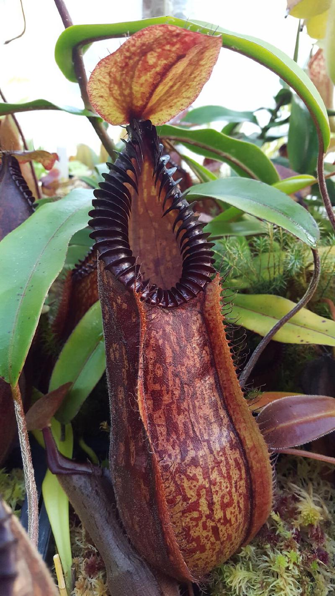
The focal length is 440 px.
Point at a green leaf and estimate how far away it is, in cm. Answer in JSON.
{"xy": [228, 40], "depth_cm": 17.5}
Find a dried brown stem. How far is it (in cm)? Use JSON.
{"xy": [27, 467], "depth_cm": 15.2}
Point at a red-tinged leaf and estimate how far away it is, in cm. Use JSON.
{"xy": [153, 74], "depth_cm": 14.4}
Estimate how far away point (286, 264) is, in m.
0.258
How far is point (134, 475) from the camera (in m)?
0.154
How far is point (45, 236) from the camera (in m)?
0.189
